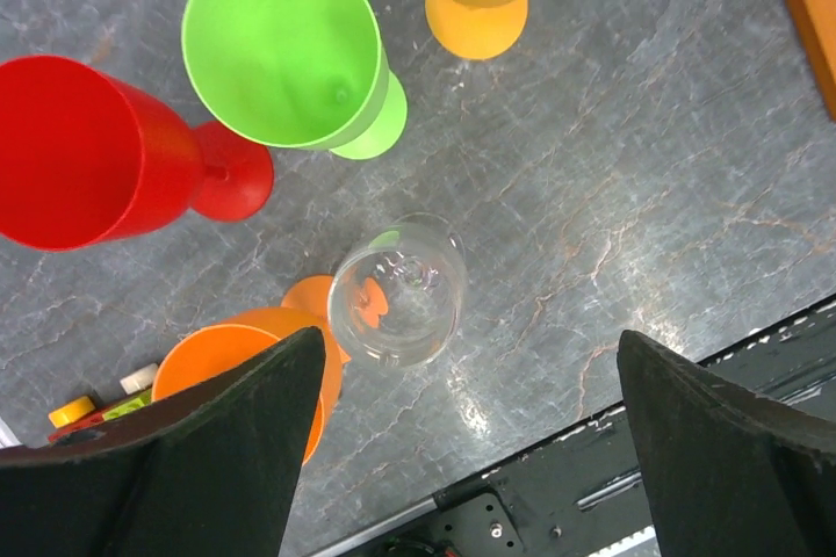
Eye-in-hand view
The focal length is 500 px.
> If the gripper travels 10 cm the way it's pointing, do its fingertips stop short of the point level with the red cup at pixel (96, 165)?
Yep
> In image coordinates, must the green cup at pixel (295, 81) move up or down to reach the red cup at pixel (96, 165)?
down
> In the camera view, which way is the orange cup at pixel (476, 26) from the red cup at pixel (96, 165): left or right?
right
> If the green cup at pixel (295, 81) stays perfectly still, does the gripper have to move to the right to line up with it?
Nope
